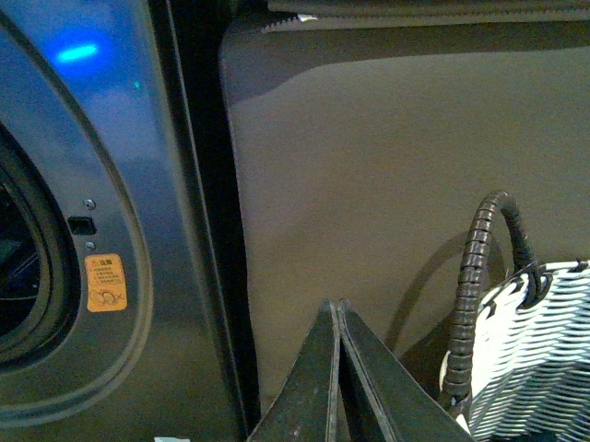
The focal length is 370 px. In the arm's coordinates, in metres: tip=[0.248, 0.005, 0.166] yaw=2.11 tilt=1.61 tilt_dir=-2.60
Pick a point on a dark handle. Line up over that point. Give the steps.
Dark handle: at (455, 395)
Spot straight below the gripper: (324, 307)
Gap right in the picture ≈ 0.065 m
Gap up in the picture ≈ 0.036 m (measured parallel to the ground, though from here the point appears below the landing spot)
Picture right, in the arm's axes = (cos(yaw), sin(yaw)) = (cos(2.11), sin(2.11)) = (-0.513, 0.858)
Picture up, in the arm's axes = (-sin(yaw), cos(yaw)) = (-0.858, -0.513)
Move = gap right × picture right + gap up × picture up = 0.065 × (-0.513, 0.858) + 0.036 × (-0.858, -0.513) = (-0.064, 0.037) m
Goal = tip + move = (0.248, 0.005) + (-0.064, 0.037) = (0.184, 0.042) m
Length of the move = √((-0.064)² + 0.037²) = 0.074 m
Lined up before moving (within 0.02 m)? 0.074 ≥ 0.02, so no
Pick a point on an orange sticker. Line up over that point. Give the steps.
Orange sticker: at (107, 289)
Spot straight below the gripper: (324, 307)
Gap right in the picture ≈ -0.173 m
Gap up in the picture ≈ 0.170 m
Picture right, in the arm's axes = (cos(yaw), sin(yaw)) = (cos(2.11), sin(2.11)) = (-0.513, 0.858)
Picture up, in the arm's axes = (-sin(yaw), cos(yaw)) = (-0.858, -0.513)
Move = gap right × picture right + gap up × picture up = -0.173 × (-0.513, 0.858) + 0.170 × (-0.858, -0.513) = (-0.057, -0.236) m
Goal = tip + move = (0.248, 0.005) + (-0.057, -0.236) = (0.191, -0.231) m
Length of the move = √((-0.057)² + (-0.236)²) = 0.243 m
Lined up before moving (within 0.02 m)? 0.243 ≥ 0.02, so no
